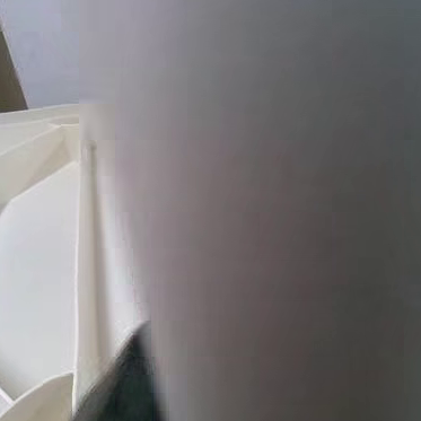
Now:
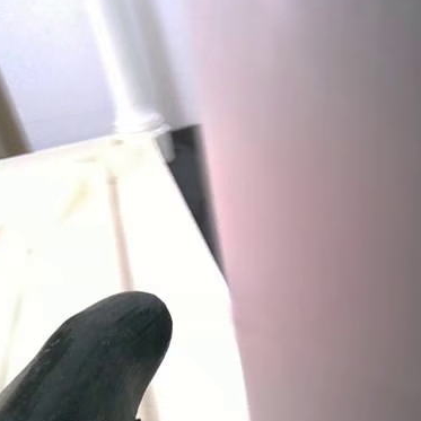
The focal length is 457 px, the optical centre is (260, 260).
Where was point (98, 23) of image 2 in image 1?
out of view
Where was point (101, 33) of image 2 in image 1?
out of view
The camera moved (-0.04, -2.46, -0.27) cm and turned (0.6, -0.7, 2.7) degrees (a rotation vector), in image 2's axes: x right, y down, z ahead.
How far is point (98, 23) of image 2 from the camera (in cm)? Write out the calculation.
Same point in image 1: out of view, so can't triangulate
Depth ~ 42.3 cm
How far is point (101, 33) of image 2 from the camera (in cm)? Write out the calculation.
Same point in image 1: out of view, so can't triangulate
Depth ~ 42.8 cm
